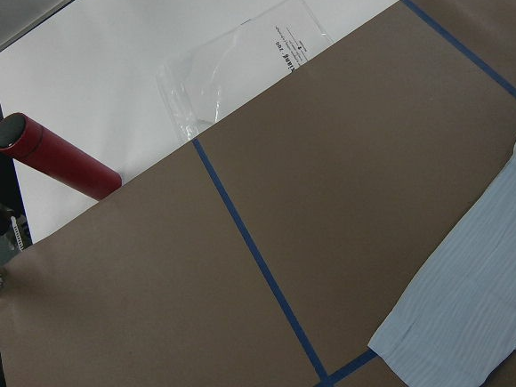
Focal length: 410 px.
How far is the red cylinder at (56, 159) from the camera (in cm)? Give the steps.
Actual size ≈ 6.1 cm
Edges: (49, 175), (66, 141)
Apparent size = √((66 − 49)² + (175 − 141)²) = 38 px
Depth = focal length × actual size ÷ apparent size = 410 × 6.1 ÷ 38 = 65.8 cm
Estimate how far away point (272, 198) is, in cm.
57.8
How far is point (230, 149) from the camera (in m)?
0.630
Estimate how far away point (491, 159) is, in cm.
51.6
